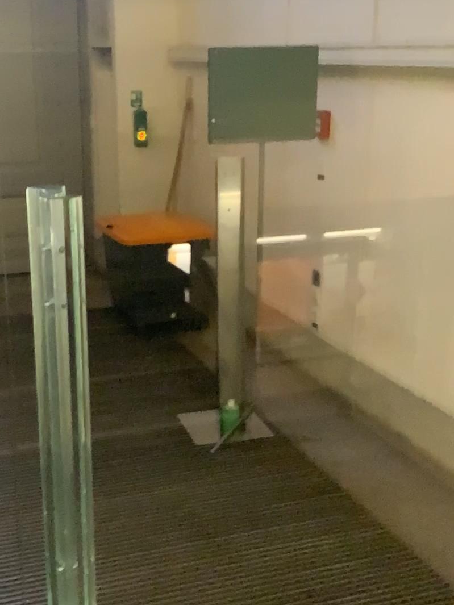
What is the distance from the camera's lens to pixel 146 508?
12.3 feet

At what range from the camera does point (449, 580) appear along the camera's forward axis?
3.30 m

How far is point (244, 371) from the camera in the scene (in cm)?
455

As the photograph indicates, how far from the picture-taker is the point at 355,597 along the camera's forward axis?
315 centimetres

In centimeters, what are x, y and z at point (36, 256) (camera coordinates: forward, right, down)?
(194, -41, -10)

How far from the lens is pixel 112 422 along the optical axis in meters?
4.56

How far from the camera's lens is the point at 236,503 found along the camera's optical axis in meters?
3.81

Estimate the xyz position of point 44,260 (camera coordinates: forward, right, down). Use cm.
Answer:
(194, -39, -9)

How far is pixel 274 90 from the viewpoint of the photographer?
406 cm

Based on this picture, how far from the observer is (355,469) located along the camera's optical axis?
4099mm

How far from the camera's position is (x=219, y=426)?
4.39m

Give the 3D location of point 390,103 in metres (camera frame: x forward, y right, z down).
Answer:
(4.23, 0.74, -0.91)
